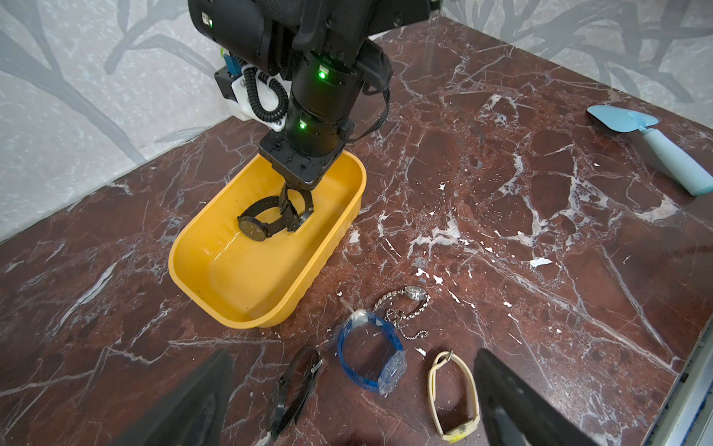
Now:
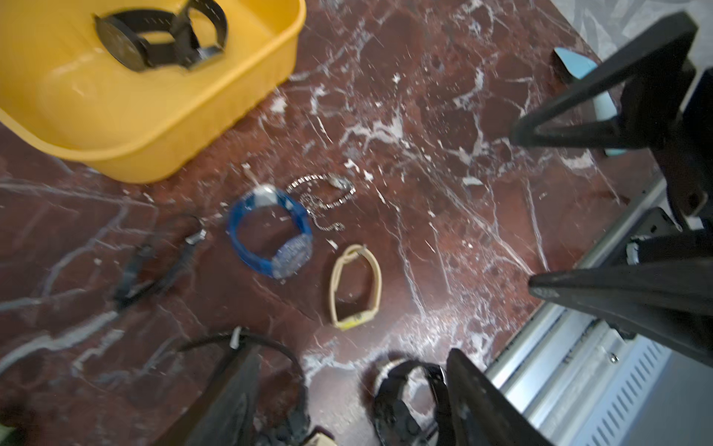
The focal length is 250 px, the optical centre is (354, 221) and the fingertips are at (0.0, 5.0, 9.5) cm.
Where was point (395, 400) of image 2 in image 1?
out of view
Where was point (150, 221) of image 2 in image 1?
[281, 354]
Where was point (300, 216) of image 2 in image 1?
[390, 333]
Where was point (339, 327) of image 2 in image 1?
[447, 440]
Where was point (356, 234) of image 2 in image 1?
[440, 338]
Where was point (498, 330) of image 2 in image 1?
[624, 428]
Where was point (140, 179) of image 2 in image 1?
[274, 324]
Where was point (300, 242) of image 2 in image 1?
[396, 361]
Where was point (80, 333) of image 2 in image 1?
out of view
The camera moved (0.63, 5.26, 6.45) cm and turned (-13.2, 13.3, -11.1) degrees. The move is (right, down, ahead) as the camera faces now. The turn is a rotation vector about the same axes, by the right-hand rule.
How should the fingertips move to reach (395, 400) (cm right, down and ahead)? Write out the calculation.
Same point in image 1: out of view, so can't triangulate
Depth by eye: about 18.6 cm
Right of the camera: about 3.1 cm
Down from the camera: about 12.5 cm
From the fingertips = (right, down, depth) - fingertips = (3.1, 12.5, 18.6) - (0.0, 5.0, 9.5) = (3.1, 7.5, 9.1) cm
Would closing now pinch that exact spot? no
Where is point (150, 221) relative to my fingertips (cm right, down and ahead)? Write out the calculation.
Same point in image 1: (281, 354)
Lens distortion: small, but non-square pixels can throw off triangulation
Depth by eye: about 21.8 cm
Right of the camera = (x - centre x) * depth / focal length = (150 - 354) * 21.8 / 250 = -17.8 cm
Down from the camera = (y - centre y) * depth / focal length = (221 - 221) * 21.8 / 250 = 0.0 cm
From the fingertips = (right, down, depth) - fingertips = (-17.8, 0.0, 21.8) - (0.0, 5.0, 9.5) = (-17.8, -5.0, 12.3) cm
Would closing now pinch that exact spot? no
